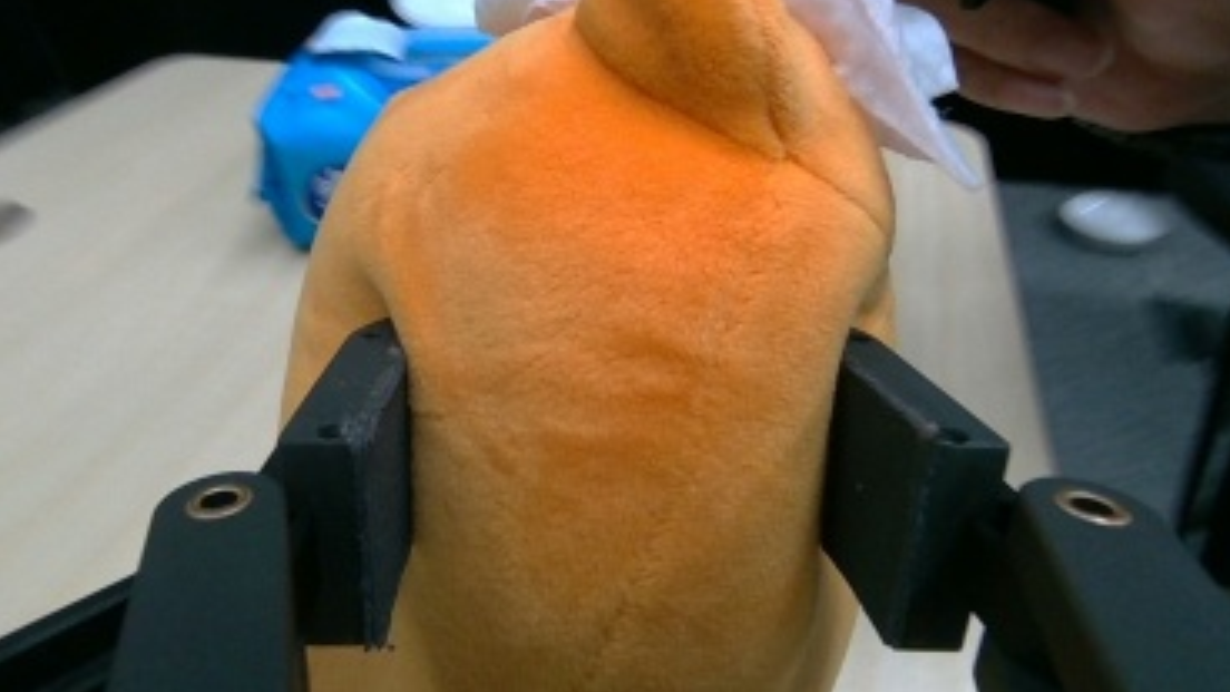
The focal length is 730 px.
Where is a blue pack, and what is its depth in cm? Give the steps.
Position in the image: (365, 58)
Opposite edges: (261, 197), (408, 28)
Size in pixels = √((408 − 261)² + (197 − 28)²) = 224 px
True size ≈ 11.3 cm
Depth = focal length × true size / size in pixels = 730 × 11.3 / 224 = 36.8 cm
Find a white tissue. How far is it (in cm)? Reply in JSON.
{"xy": [884, 41], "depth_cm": 8.8}
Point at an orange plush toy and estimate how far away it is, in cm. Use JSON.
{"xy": [606, 225], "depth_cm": 8.1}
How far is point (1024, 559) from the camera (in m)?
0.062
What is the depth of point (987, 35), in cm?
17.3
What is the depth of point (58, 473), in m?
0.259
